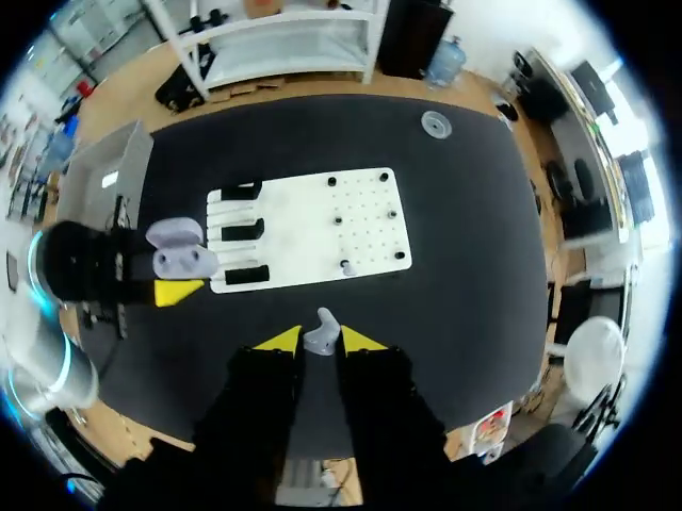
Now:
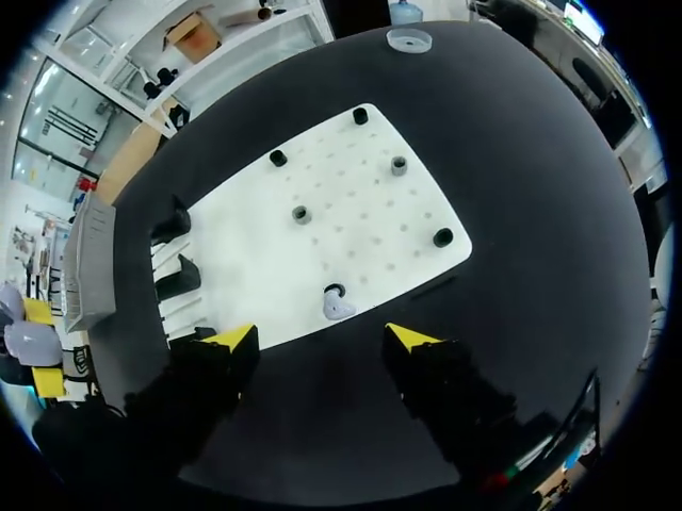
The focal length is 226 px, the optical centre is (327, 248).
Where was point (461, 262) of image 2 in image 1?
[405, 269]
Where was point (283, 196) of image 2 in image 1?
[329, 205]
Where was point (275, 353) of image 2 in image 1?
[299, 289]
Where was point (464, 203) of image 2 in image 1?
[416, 243]
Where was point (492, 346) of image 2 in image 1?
[409, 315]
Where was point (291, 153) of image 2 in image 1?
[339, 181]
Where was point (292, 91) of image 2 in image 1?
[348, 130]
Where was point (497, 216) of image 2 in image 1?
[430, 254]
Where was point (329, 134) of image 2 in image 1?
[364, 179]
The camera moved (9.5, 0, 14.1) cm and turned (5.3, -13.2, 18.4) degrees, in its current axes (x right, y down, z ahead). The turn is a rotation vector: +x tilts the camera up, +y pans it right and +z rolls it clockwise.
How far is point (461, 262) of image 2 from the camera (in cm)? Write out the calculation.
In image 1: (405, 269)
Lens distortion: too large to triangulate
Depth ≈ 13.5 cm
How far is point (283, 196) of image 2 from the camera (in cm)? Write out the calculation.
In image 1: (329, 205)
Lens distortion: small
Without the rotation = (329, 205) rotated by (-5.3, 13.2, -18.4) degrees = (370, 219)
Shift in x = 370 − 283 = 87 px
Pixels from centre = 370 − 327 = 43 px
Depth = (focal length × move right − pixels from centre × move ahead) / shift = (226 × 9.5 − 43 × 14.1) / 87 = (2147 − 606.3) / 87 = 1540.7 / 87 = 17.7 cm
